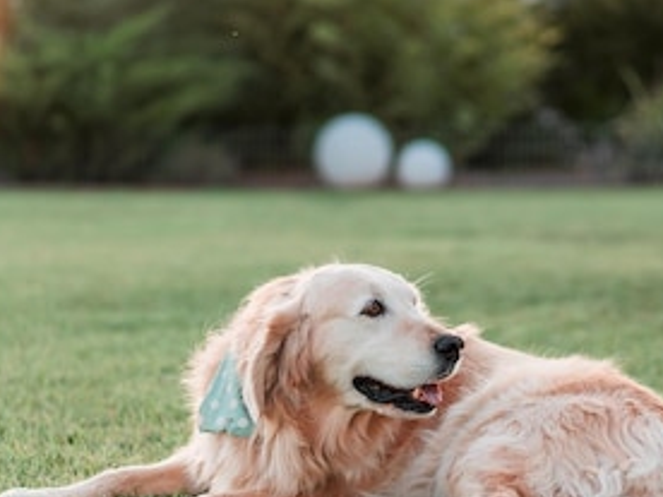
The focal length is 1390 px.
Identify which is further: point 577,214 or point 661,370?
point 577,214

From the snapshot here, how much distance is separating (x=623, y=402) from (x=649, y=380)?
4.71 feet

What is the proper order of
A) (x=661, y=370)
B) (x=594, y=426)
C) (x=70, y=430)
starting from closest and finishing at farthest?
(x=594, y=426)
(x=70, y=430)
(x=661, y=370)

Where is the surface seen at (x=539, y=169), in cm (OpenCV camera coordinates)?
(274, -104, 1830)

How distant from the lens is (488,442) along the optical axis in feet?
8.35

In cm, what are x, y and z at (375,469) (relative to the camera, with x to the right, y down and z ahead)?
(9, 43, 270)

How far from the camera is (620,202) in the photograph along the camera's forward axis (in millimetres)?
13132

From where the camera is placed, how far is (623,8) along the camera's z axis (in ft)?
62.7

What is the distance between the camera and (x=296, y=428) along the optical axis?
2663 millimetres

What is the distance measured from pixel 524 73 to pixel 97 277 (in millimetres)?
11993

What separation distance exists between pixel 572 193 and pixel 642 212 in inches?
146

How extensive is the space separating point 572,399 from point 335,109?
15505 mm

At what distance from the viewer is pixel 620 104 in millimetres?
19428

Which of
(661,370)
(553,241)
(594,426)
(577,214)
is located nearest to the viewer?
(594,426)

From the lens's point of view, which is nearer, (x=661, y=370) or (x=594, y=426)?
(x=594, y=426)

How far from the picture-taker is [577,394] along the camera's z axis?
104 inches

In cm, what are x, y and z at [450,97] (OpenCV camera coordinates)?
(152, -193, 1785)

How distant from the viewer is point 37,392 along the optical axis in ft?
12.6

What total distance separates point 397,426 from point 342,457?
144mm

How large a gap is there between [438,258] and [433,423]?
4950 mm

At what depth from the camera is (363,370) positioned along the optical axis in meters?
2.64

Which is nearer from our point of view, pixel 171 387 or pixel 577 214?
pixel 171 387

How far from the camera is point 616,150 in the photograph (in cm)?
1772
